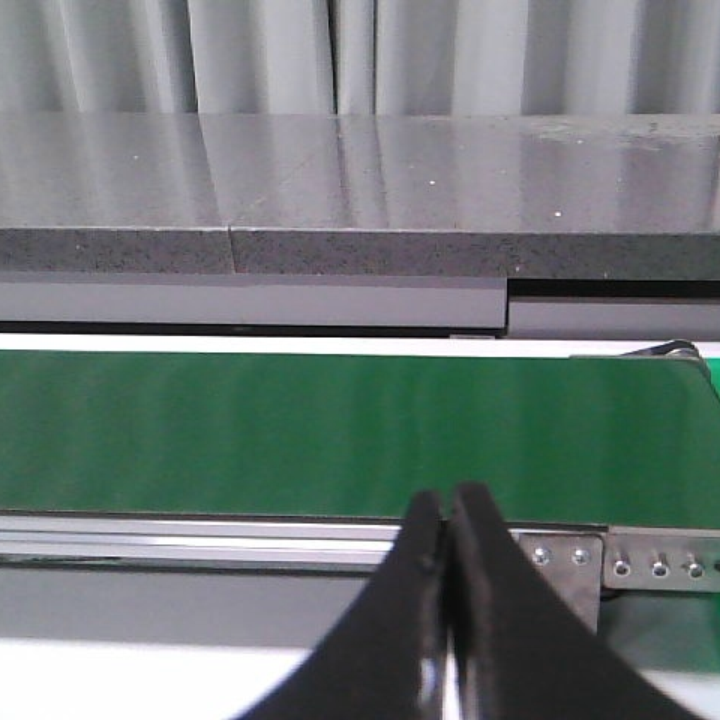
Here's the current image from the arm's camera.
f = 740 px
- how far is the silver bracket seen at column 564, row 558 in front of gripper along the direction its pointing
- 15.2 cm
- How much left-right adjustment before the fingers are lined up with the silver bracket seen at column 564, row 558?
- right by 4.5 cm
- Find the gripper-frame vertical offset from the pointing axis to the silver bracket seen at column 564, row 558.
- down by 11.6 cm
